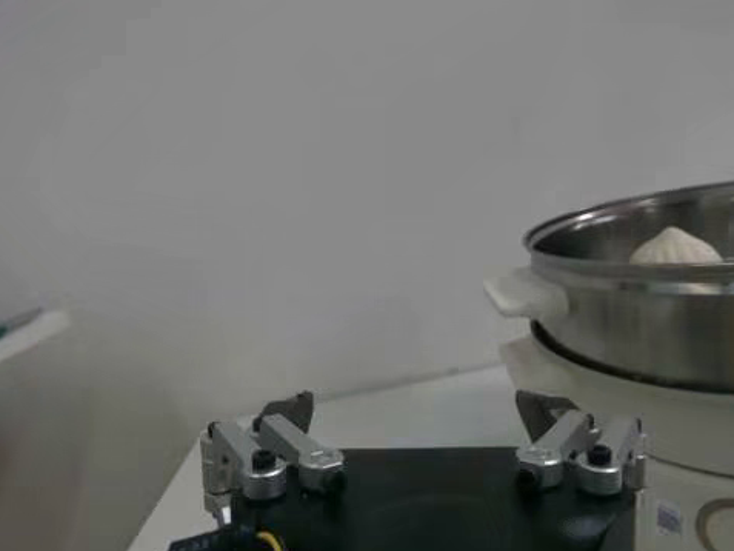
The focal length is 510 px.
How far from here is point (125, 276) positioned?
68.3 cm

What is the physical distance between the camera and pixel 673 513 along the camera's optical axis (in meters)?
0.301

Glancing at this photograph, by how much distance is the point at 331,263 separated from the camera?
2.232ft

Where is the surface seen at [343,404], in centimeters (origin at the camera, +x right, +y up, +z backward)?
(-3.1, -17.5, -68.9)

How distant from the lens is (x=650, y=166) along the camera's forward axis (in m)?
0.647

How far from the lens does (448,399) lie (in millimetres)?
645

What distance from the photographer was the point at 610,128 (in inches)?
25.07

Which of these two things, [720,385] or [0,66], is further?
[0,66]

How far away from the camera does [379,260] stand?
0.679m

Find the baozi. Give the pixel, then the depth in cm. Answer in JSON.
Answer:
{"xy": [677, 243], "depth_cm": 41.4}

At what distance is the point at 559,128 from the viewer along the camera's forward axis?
638mm

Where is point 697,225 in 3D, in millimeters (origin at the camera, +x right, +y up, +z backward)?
(312, 47, -461)

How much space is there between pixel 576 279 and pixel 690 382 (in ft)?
0.283

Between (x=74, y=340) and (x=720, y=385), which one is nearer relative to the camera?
(x=720, y=385)

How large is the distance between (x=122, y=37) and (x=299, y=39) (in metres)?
0.212

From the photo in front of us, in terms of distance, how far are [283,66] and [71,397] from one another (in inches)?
21.10

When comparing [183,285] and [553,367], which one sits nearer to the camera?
[553,367]

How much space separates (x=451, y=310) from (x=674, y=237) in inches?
12.64
